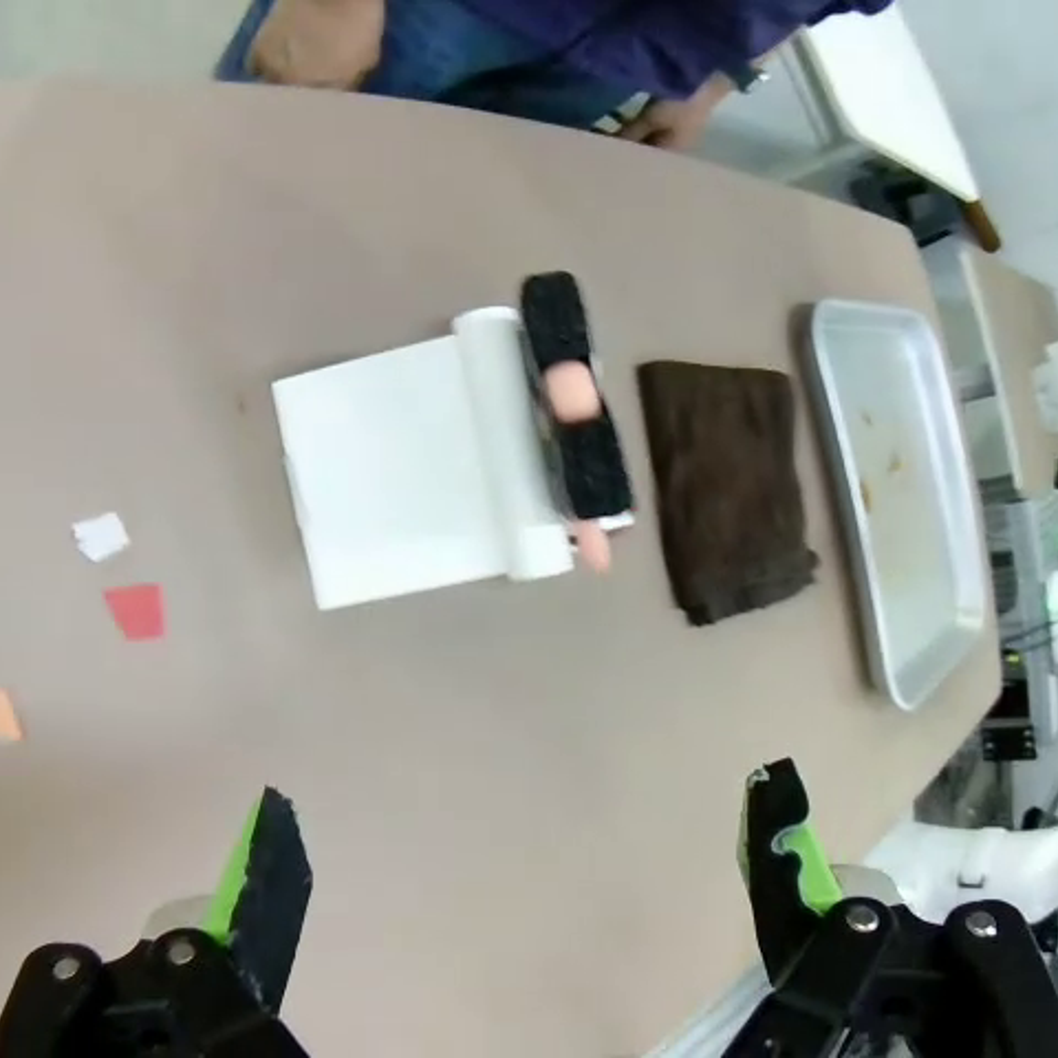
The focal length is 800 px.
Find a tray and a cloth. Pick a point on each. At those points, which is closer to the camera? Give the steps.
Tray: at (882, 395), depth ~ 70.2 cm
Cloth: at (721, 424), depth ~ 51.6 cm
Depths: 51.6 < 70.2
Answer: cloth
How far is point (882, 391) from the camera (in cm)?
70.3
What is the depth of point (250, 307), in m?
0.343
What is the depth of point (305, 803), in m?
0.332
